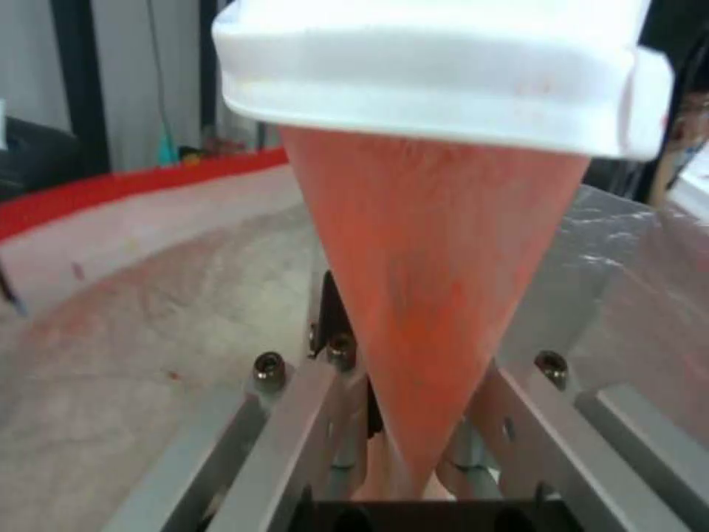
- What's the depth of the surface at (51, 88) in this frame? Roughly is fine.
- About 62cm.
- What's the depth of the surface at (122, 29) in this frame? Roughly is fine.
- About 75cm.
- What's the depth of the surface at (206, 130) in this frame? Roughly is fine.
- About 112cm.
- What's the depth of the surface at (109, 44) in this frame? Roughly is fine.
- About 73cm.
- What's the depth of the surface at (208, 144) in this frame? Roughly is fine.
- About 111cm.
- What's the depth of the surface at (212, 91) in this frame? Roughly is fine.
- About 111cm.
